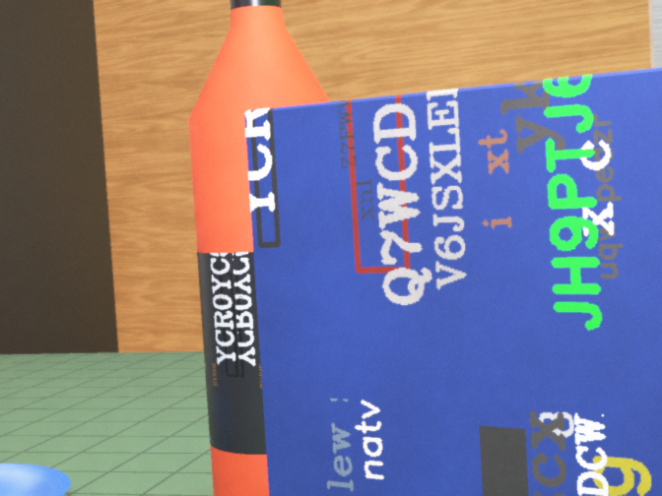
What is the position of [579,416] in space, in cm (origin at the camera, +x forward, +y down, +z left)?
(25.2, 4.1, -6.0)

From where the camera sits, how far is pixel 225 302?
59.5 cm

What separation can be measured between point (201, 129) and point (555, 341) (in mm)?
376

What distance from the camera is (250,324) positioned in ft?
1.931

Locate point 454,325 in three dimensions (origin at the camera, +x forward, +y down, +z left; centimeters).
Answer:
(26.8, 2.0, -3.2)

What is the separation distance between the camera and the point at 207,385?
62.0cm

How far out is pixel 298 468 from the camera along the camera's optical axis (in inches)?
11.70

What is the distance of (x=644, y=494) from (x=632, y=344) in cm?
3.6

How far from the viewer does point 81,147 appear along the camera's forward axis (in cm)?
180.1

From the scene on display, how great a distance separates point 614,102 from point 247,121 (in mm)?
105

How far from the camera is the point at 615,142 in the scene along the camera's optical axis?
24.2 centimetres

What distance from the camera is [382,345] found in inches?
11.01

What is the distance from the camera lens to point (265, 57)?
0.595 m

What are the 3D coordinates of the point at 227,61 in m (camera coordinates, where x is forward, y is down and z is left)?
(0.601, -0.107, 0.059)

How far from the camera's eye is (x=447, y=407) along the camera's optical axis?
27.1cm
